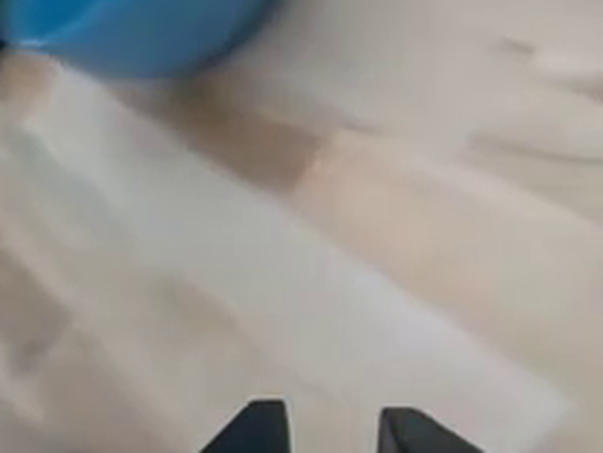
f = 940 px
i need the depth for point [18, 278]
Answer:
18.3 in
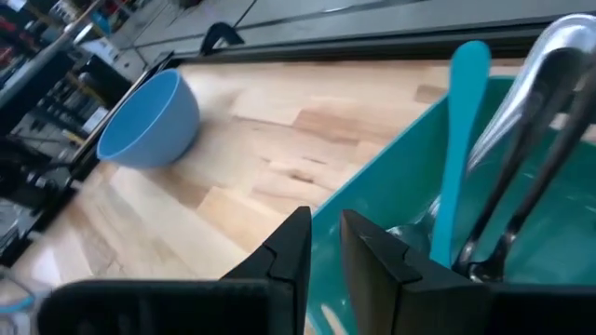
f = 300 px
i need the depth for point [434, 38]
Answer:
10.3 in
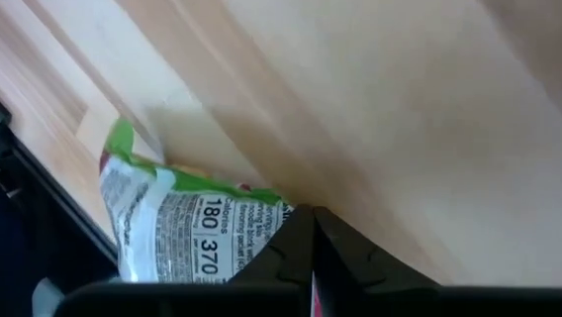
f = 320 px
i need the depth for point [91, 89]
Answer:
6.0 in
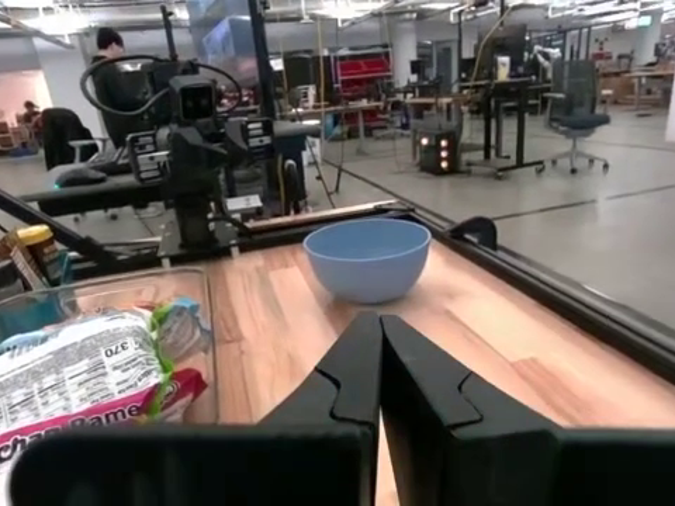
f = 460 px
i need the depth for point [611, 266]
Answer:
103.7 in
